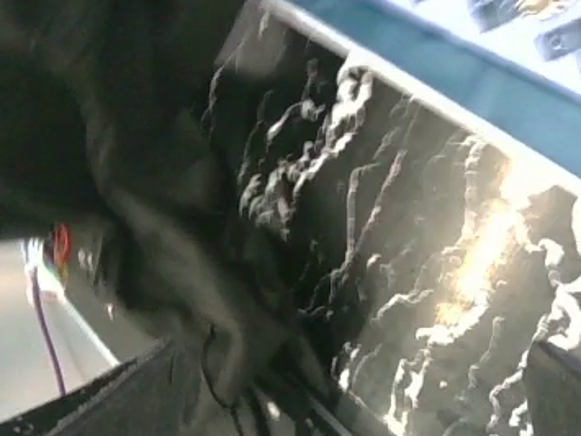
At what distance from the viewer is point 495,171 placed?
1.091ft

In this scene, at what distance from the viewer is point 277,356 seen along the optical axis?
436 millimetres

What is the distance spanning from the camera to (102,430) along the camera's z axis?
10.2 cm

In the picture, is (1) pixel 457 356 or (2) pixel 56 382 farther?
(2) pixel 56 382

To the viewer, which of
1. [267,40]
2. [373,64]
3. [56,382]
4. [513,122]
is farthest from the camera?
[56,382]

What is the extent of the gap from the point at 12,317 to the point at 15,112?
0.409 m

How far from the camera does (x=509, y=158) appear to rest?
32.6 cm

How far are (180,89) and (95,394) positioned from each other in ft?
1.213

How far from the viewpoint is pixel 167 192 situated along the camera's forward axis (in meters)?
0.437

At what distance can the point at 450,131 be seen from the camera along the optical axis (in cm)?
35.0

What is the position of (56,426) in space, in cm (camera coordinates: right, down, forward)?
(-3.4, 3.0, 9.5)

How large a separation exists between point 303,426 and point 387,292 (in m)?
0.119

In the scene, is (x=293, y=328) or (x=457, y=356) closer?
(x=457, y=356)

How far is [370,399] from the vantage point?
405 mm

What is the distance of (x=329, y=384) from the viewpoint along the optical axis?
16.93 inches

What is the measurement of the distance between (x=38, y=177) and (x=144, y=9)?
14.4cm

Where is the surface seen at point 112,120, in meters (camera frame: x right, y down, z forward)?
(-0.111, -0.060, 0.423)

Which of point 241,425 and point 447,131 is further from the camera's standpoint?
point 241,425

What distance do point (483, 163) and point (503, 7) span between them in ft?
0.257

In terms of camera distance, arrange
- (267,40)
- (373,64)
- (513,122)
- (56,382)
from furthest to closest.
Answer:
(56,382), (267,40), (373,64), (513,122)

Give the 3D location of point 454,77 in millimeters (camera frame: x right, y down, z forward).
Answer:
(89, -75, 345)

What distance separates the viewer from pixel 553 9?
0.303 meters

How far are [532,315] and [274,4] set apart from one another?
26.1cm
